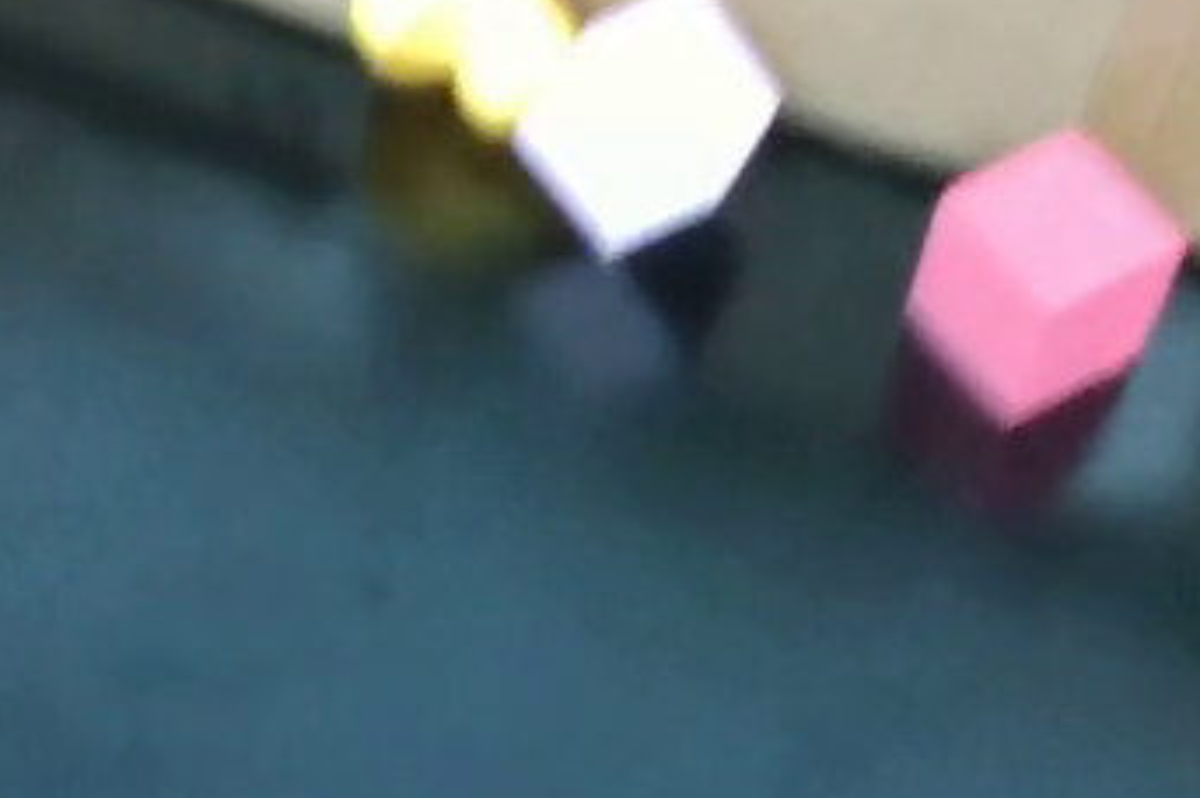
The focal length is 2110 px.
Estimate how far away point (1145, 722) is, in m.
0.41
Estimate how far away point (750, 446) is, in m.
0.44
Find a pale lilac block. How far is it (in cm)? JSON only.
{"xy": [645, 110], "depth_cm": 46.4}
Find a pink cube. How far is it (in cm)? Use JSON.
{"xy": [1044, 264], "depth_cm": 42.6}
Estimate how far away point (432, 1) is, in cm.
46.5
